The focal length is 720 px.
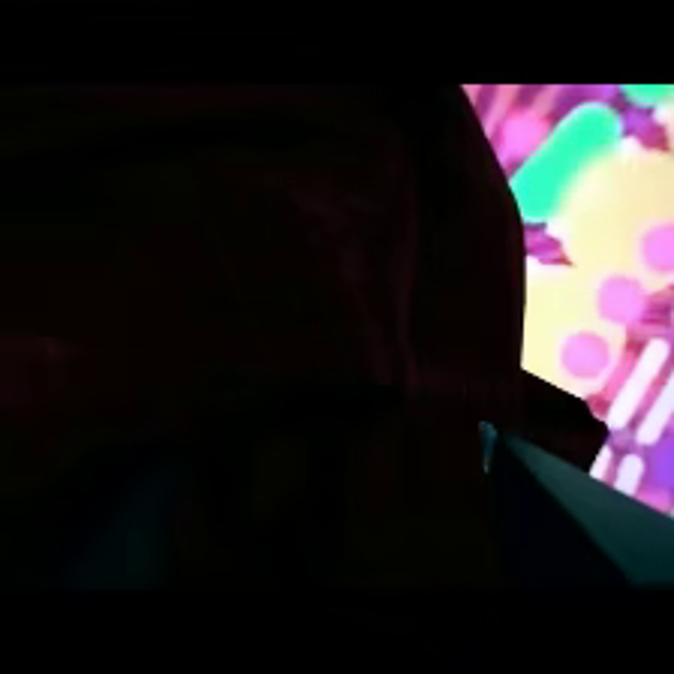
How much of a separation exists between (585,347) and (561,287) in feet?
0.08

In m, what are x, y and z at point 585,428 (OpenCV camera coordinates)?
(0.102, 0.030, 0.272)

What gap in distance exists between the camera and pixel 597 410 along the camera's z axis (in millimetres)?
278

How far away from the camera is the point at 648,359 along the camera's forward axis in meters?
0.27

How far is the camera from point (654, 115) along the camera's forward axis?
26.0 centimetres

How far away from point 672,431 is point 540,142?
0.12 m

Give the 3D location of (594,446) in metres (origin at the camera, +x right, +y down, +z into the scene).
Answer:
(0.105, 0.037, 0.271)

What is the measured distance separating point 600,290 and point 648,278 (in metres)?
0.02

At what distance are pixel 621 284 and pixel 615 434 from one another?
0.190ft

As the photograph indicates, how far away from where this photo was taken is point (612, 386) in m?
0.28

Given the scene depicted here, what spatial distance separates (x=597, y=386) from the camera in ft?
0.91

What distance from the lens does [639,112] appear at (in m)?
0.26

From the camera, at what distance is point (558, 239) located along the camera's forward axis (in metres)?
0.27

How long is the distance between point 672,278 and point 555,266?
4.2 cm

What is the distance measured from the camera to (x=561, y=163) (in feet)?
0.88

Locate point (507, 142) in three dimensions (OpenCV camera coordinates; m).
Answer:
(0.071, -0.076, 0.267)

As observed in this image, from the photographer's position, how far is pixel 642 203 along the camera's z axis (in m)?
0.27

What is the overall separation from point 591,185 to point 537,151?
0.02m
